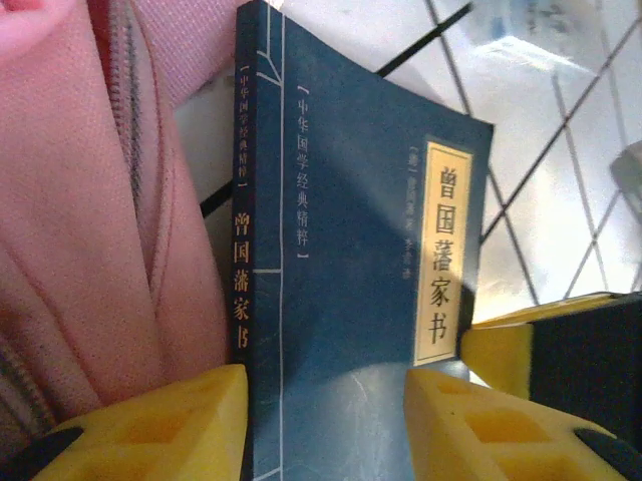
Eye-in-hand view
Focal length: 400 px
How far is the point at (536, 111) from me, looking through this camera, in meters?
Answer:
Looks like 0.237 m.
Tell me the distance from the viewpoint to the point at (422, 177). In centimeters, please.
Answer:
About 15.5 cm.
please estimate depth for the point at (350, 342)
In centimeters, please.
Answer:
Estimated at 12.9 cm.
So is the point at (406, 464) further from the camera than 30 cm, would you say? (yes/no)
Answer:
no
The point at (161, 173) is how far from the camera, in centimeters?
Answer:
The camera is 9.5 cm from the point at (161, 173).
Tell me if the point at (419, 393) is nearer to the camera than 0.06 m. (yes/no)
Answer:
no
